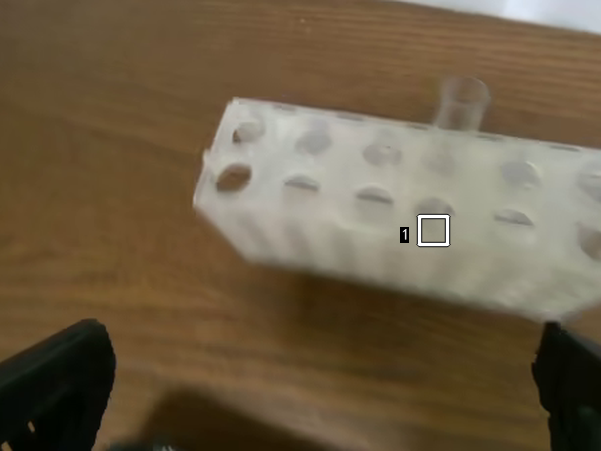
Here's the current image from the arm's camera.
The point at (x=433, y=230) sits 0.090 metres from the gripper's fingertips.
